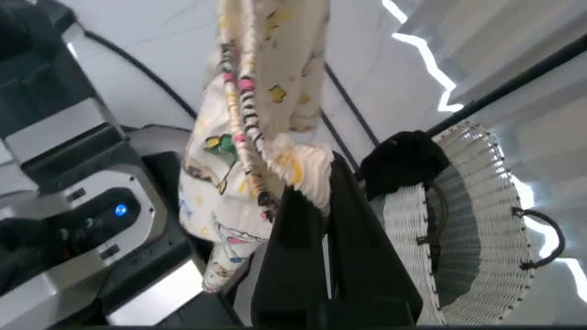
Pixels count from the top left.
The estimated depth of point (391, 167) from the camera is 69.0 cm.
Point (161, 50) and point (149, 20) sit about 13.9 cm from each other.
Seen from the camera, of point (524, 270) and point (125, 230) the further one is point (524, 270).
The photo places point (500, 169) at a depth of 77.3 cm.
